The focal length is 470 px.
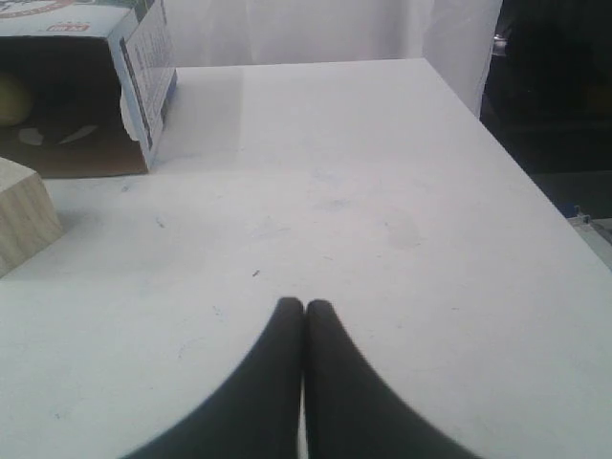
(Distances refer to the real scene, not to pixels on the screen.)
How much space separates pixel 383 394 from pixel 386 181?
0.405 metres

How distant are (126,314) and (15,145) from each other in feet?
0.989

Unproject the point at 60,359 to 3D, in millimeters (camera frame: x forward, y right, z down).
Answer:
(305, -156, 95)

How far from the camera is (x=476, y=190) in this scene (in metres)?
0.455

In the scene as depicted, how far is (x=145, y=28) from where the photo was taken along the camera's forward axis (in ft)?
1.626

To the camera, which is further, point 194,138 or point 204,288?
point 194,138

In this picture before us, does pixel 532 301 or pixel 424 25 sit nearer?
pixel 532 301

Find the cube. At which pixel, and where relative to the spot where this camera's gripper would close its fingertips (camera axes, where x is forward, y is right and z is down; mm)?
(23,215), offset (245, -215, -29)

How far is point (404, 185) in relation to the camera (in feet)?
1.522

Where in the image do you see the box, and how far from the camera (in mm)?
(140, 57), 470 mm

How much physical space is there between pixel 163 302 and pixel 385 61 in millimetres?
565

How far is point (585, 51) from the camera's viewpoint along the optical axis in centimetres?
128.5

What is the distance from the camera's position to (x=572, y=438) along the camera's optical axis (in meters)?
0.256

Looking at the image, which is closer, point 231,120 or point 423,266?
point 423,266

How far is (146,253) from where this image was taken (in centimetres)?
38.7

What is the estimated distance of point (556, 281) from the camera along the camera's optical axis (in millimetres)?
355

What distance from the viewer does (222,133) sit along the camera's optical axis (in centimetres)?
56.0

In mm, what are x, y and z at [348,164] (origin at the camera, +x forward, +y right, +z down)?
(499, 46, -49)

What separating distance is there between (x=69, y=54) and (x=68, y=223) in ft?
0.960

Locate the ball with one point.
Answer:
[10,98]
